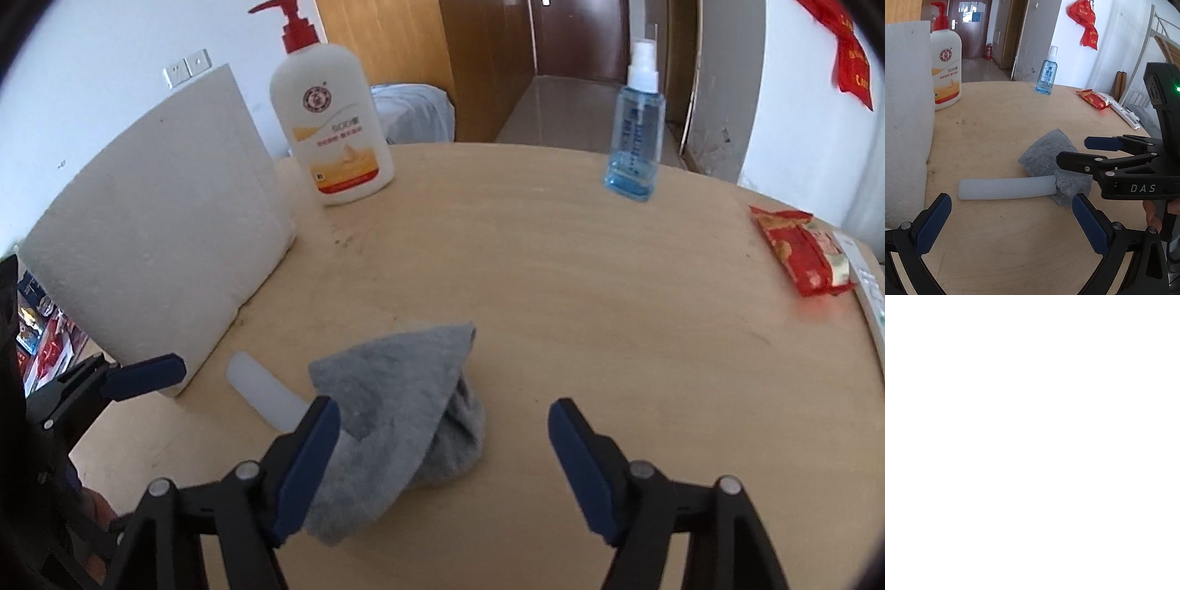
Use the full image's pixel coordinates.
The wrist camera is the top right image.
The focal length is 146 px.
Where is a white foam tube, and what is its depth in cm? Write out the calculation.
Pixel: (1008, 189)
Edges: (1006, 178), (1007, 199)
Span in the image = sqrt((1007 - 1006)^2 + (199 - 178)^2) = 21 px
Physical span: about 2.3 cm
Depth = focal length * physical span / span in the image = 146 * 2.3 / 21 = 16.0 cm
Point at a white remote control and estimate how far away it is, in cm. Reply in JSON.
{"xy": [1126, 115], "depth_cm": 36.1}
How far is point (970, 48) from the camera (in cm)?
290.8
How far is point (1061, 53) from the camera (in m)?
1.251
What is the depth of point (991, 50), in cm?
298.4
